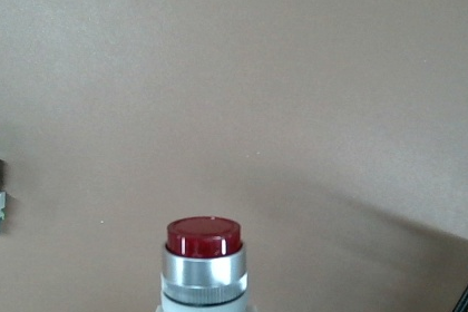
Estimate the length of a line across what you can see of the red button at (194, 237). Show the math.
True size ≈ 2.2 cm
Opposite edges: (167, 237), (240, 237)
Apparent size = 240 - 167 = 73 px
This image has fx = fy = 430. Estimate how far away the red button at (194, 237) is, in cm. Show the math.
Distance from the camera = focal length * true size / apparent size = 430 * 2.2 / 73 = 13.0 cm
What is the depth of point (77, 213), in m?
0.372
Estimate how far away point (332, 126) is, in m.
0.374
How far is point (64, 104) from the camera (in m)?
0.352
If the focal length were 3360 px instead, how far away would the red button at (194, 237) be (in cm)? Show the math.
Distance from the camera = focal length * true size / apparent size = 3360 * 2.2 / 73 = 101.3 cm
